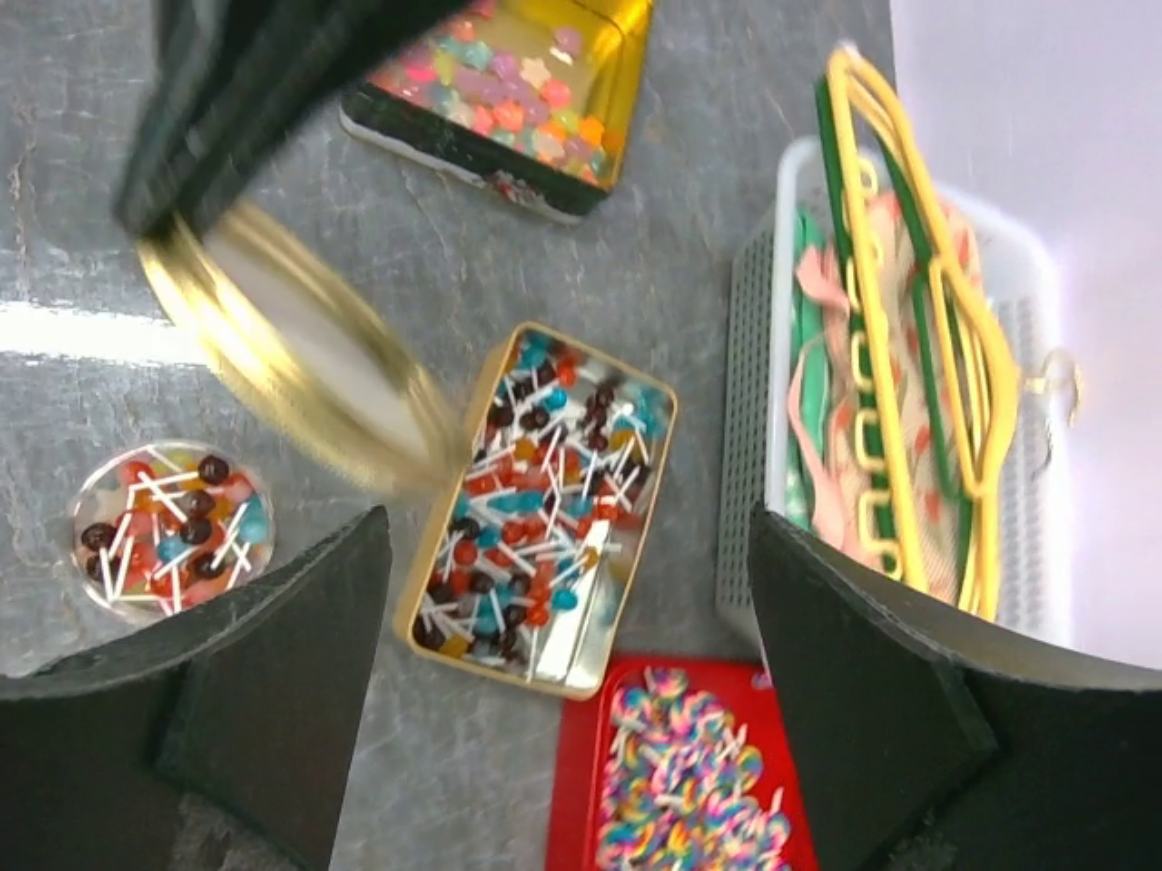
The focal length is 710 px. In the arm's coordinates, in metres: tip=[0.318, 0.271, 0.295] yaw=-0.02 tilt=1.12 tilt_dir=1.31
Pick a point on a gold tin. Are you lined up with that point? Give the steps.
Gold tin: pixel (574, 645)
Spot straight below the gripper: (355, 563)
Gap right in the image ≈ 0.131 m
Gap up in the image ≈ -0.049 m
Image right, in the arm's axes = (cos(yaw), sin(yaw)) = (cos(-0.02), sin(-0.02)) = (1.000, -0.020)
Image up, in the arm's axes = (-sin(yaw), cos(yaw)) = (0.020, 1.000)
Move = gap right * image right + gap up * image up = 0.131 * (1.000, -0.020) + (-0.049) * (0.020, 1.000) = (0.130, -0.052) m
New position = tip + move = (0.318, 0.271) + (0.130, -0.052) = (0.448, 0.219) m
Distance to move = sqrt(0.130^2 + (-0.052)^2) = 0.140 m
Lined up (within 0.02 m)? 0.140 >= 0.02, so no
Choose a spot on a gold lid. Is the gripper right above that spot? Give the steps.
Gold lid: pixel (264, 322)
Spot straight below the gripper: (355, 563)
Gap right in the image ≈ -0.062 m
Gap up in the image ≈ 0.036 m
Image right, in the arm's axes = (cos(yaw), sin(yaw)) = (cos(-0.02), sin(-0.02)) = (1.000, -0.020)
Image up, in the arm's axes = (-sin(yaw), cos(yaw)) = (0.020, 1.000)
Move = gap right * image right + gap up * image up = -0.062 * (1.000, -0.020) + 0.036 * (0.020, 1.000) = (-0.061, 0.037) m
New position = tip + move = (0.318, 0.271) + (-0.061, 0.037) = (0.257, 0.308) m
Distance to move = sqrt((-0.061)^2 + 0.037^2) = 0.071 m
Lined up (within 0.02 m)? 0.071 >= 0.02, so no
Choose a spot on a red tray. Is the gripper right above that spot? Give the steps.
Red tray: pixel (745, 690)
Spot straight below the gripper: (355, 563)
Gap right in the image ≈ 0.258 m
Gap up in the image ≈ -0.086 m
Image right, in the arm's axes = (cos(yaw), sin(yaw)) = (cos(-0.02), sin(-0.02)) = (1.000, -0.020)
Image up, in the arm's axes = (-sin(yaw), cos(yaw)) = (0.020, 1.000)
Move = gap right * image right + gap up * image up = 0.258 * (1.000, -0.020) + (-0.086) * (0.020, 1.000) = (0.256, -0.091) m
New position = tip + move = (0.318, 0.271) + (0.256, -0.091) = (0.574, 0.180) m
Distance to move = sqrt(0.256^2 + (-0.091)^2) = 0.272 m
Lined up (within 0.02 m)? 0.272 >= 0.02, so no
